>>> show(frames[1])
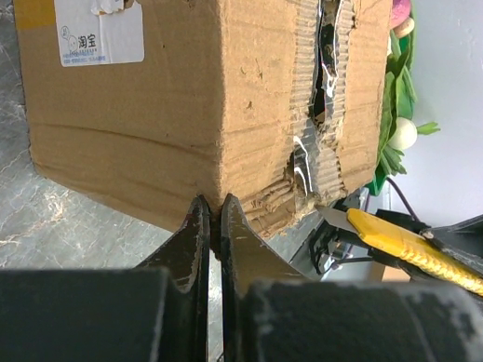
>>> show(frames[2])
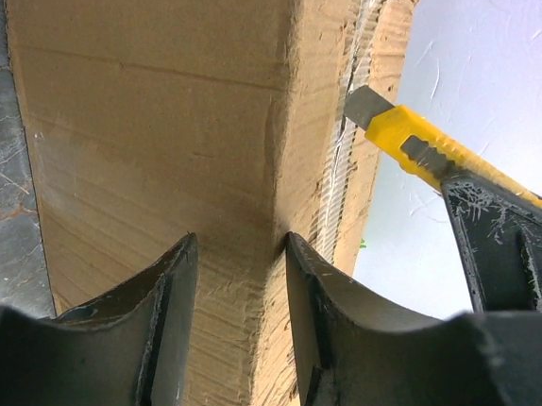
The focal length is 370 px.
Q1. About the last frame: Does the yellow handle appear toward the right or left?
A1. Right

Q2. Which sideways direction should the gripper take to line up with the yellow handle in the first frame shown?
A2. Right

